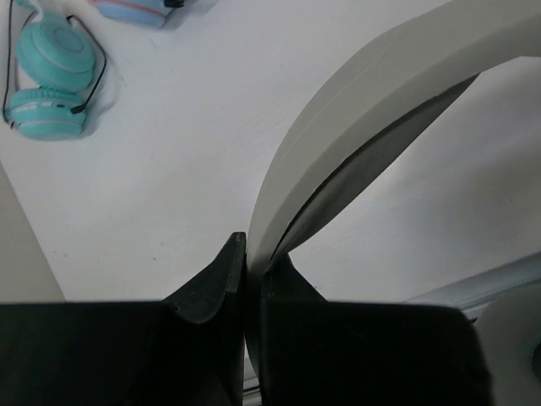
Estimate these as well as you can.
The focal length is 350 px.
Input: I want the one farther from the camera, the spot at pixel (116, 13) or the spot at pixel (466, 344).
Output: the spot at pixel (116, 13)
Input: please estimate depth for the spot at pixel (229, 343)
Output: 72 mm
Input: From the camera, how far is the spot at pixel (222, 207)?
Output: 403 mm
Input: How far from the camera would you say the spot at pixel (522, 296) is?
Output: 166 mm
Input: Estimate the real-world distance between the spot at pixel (466, 344) and the spot at pixel (222, 207).
Output: 379 mm
Input: Could you tell me how far apart the spot at pixel (522, 296) and the spot at pixel (239, 191) really are?
Output: 280 mm
